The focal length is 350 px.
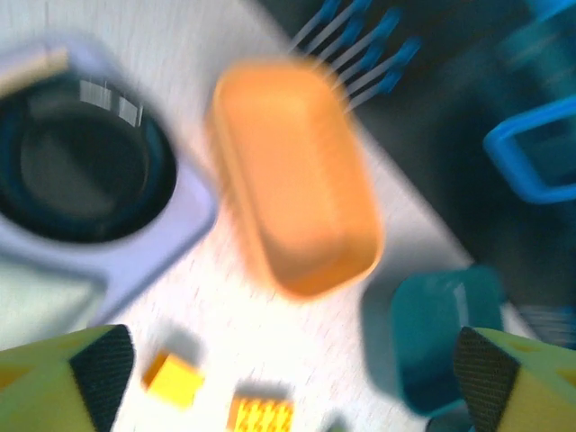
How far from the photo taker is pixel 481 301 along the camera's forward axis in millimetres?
537

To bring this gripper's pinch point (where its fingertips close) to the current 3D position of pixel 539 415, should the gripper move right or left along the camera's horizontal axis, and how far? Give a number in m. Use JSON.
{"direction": "right", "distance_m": 0.044}

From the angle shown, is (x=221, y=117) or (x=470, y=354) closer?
(x=470, y=354)

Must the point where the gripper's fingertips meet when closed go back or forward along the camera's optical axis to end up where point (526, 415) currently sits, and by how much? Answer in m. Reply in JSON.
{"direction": "back", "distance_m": 0.027}

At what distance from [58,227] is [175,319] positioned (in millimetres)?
130

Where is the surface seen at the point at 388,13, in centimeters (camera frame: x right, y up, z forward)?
(10.6, 21.3, 36.7)

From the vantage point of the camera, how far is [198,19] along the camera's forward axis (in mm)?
393

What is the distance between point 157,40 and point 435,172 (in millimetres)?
391

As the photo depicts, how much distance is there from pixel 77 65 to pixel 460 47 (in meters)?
0.369

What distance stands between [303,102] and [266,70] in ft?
0.270

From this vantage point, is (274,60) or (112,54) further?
(274,60)

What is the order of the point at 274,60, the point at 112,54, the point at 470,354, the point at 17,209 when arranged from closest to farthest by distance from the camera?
the point at 470,354
the point at 17,209
the point at 112,54
the point at 274,60

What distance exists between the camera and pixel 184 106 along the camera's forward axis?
369 mm

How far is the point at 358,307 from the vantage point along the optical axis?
454 millimetres

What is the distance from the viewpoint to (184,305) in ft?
1.111

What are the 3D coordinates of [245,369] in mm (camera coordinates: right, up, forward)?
(-44, -159, 360)

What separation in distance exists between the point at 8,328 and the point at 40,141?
0.145 m

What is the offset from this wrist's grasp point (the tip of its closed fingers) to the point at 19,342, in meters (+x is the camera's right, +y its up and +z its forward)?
(-0.196, -0.058, 0.159)

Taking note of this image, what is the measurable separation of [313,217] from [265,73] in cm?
17.3

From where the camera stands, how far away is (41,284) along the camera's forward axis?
26.5cm

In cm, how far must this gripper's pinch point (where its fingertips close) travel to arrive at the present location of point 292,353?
32.2

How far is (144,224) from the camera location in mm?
311

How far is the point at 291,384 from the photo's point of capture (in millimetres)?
386

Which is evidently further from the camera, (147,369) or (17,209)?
(147,369)

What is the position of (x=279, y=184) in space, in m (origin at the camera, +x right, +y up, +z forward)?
(-0.010, 0.037, 0.412)

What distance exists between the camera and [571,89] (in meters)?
0.335

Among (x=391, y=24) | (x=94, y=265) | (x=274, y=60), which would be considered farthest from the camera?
(x=274, y=60)
